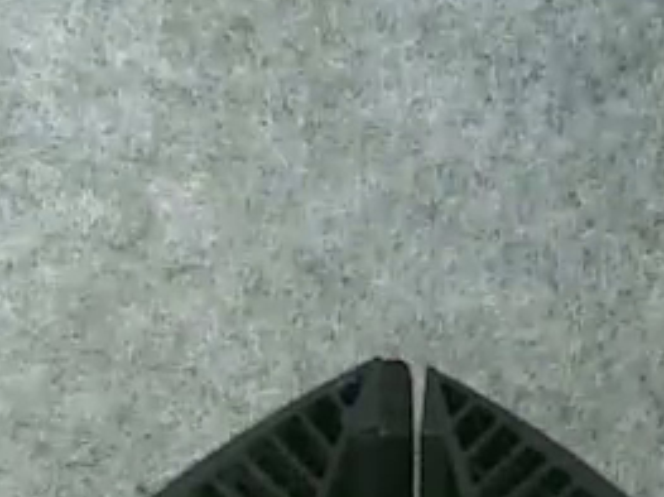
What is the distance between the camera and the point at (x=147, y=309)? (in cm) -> 22.1 cm
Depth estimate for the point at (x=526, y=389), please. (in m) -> 0.221 m
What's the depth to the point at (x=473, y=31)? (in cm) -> 21.0 cm
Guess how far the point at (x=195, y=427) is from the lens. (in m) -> 0.223 m
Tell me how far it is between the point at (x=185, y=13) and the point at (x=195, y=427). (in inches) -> 3.1 in
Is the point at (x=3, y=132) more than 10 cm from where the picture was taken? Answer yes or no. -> Yes
